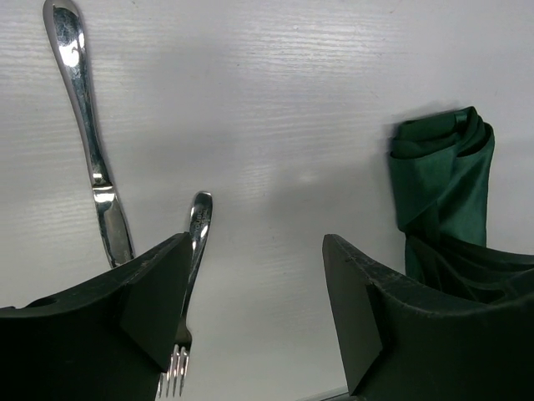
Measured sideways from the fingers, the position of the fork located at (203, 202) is four centimetres to the left.
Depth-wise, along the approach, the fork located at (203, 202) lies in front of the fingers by six centimetres.
